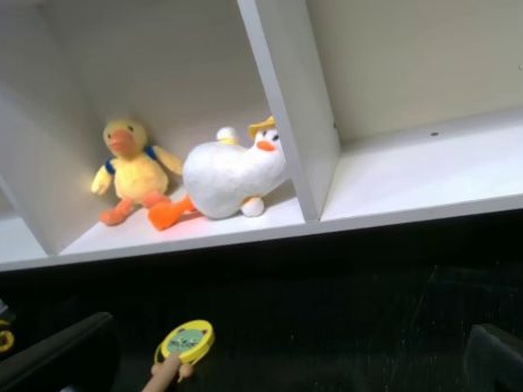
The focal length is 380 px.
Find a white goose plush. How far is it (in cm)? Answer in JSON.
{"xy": [234, 173], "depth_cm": 35.0}
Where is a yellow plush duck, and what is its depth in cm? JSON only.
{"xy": [135, 172], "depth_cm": 45.9}
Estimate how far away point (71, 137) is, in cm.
45.8
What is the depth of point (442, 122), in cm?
45.2
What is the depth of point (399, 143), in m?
0.435
